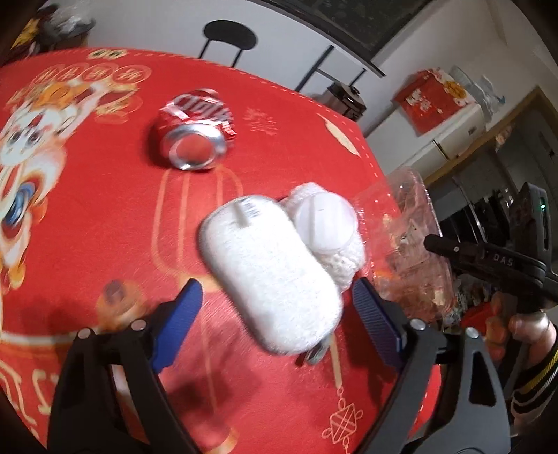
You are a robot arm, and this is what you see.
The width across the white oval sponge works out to 3.4 inches.
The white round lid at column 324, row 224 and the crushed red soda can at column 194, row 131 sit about 6.3 inches from each other.
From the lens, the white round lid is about 8.5 inches away.
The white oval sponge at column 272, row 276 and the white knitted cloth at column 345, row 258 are 3.2 inches apart.
